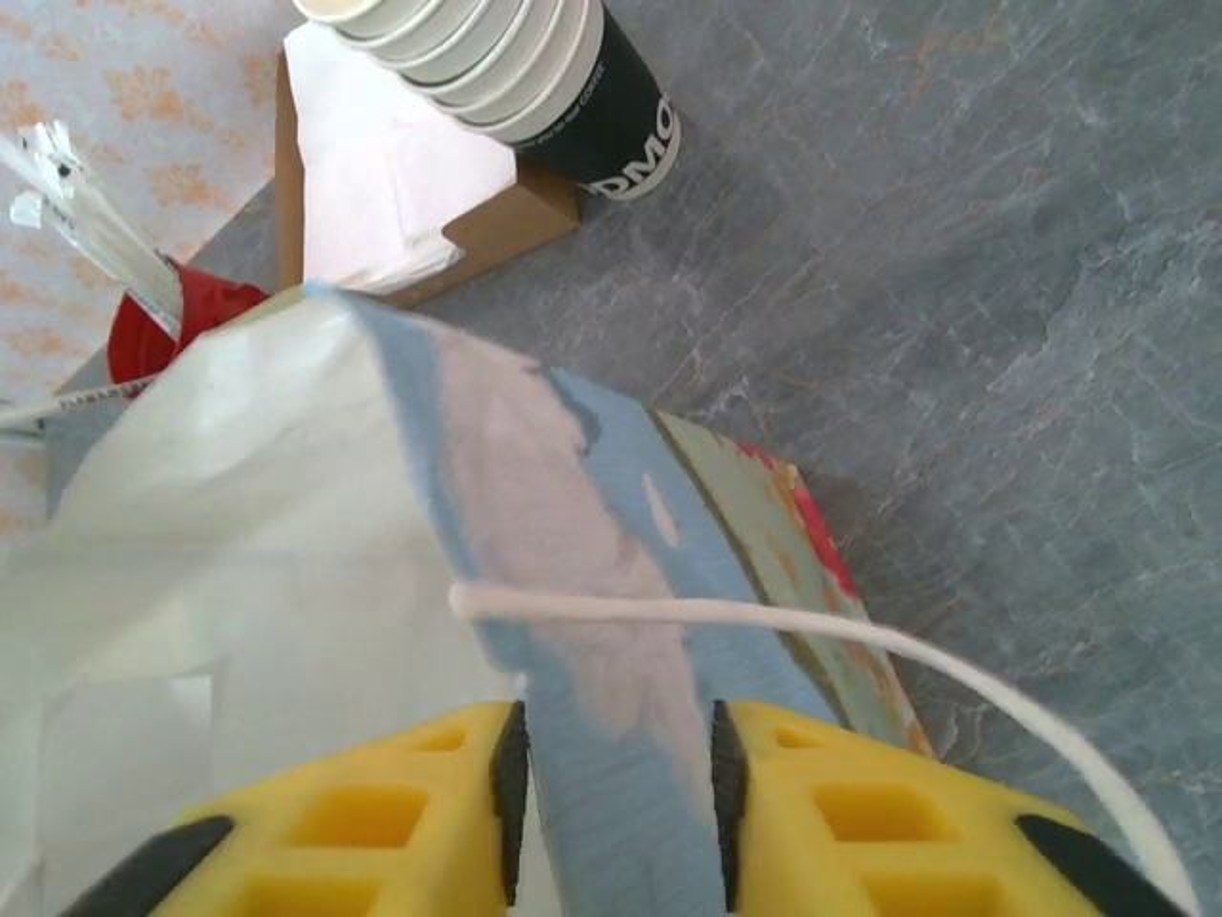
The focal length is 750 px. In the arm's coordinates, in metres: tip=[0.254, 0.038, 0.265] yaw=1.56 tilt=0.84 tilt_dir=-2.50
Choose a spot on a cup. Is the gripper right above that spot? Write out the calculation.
Cup: at (478, 37)
Spot straight below the gripper: (971, 631)
Gap right in the picture ~ -0.129 m
Gap up in the picture ~ 0.225 m
Picture right, in the arm's axes = (cos(yaw), sin(yaw)) = (cos(1.56), sin(1.56)) = (0.011, 1.000)
Picture up, in the arm's axes = (-sin(yaw), cos(yaw)) = (-1.000, 0.011)
Move = gap right * picture right + gap up * picture up = -0.129 * (0.011, 1.000) + 0.225 * (-1.000, 0.011) = (-0.226, -0.127) m
New position = tip + move = (0.254, 0.038) + (-0.226, -0.127) = (0.028, -0.089) m
Distance to move = sqrt((-0.226)**2 + (-0.127)**2) = 0.259 m
Lined up (within 0.02 m)? 0.259 >= 0.02, so no
